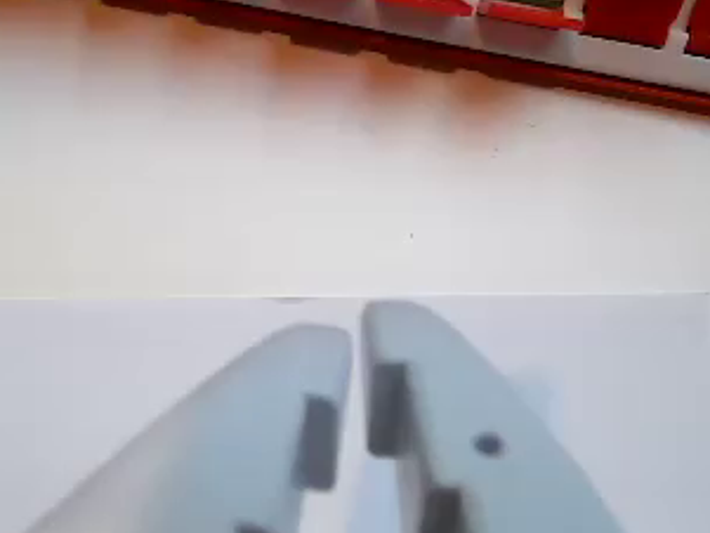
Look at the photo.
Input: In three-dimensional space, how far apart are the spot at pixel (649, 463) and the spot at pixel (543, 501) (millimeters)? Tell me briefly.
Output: As the crow flies, the spot at pixel (649, 463) to the spot at pixel (543, 501) is 180mm.
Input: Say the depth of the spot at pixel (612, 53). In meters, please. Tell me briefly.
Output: From where the picture was taken, the spot at pixel (612, 53) is about 0.262m away.
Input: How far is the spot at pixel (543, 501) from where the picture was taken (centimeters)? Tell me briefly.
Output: The z-distance from the camera to the spot at pixel (543, 501) is 7.3cm.
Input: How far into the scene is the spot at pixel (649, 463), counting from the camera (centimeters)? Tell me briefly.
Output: The depth of the spot at pixel (649, 463) is 23.7cm.
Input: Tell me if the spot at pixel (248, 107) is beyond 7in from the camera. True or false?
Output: true
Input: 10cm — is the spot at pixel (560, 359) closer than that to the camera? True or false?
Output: false
